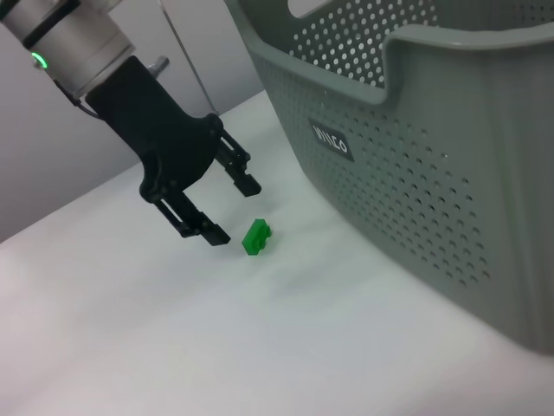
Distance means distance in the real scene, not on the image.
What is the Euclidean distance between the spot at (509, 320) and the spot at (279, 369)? 0.149 metres.
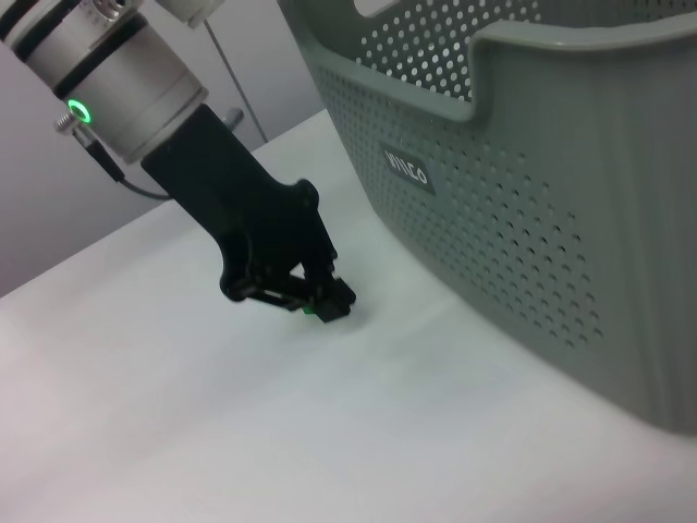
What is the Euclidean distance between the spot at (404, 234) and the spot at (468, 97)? 0.178 metres.
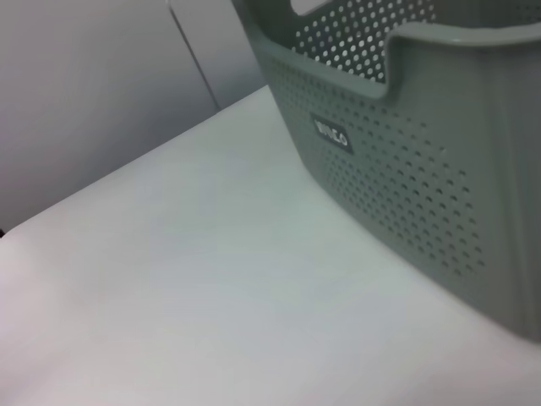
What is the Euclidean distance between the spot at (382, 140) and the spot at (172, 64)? 0.549 metres.
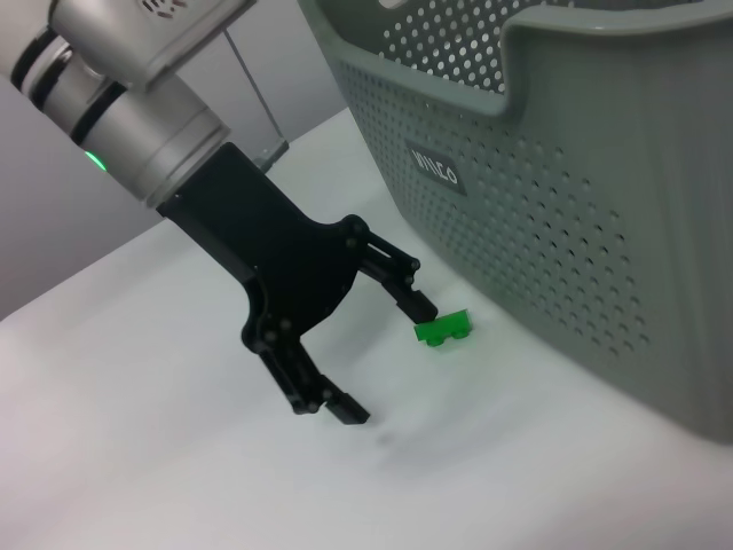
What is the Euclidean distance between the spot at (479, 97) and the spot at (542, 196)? 0.044 metres.
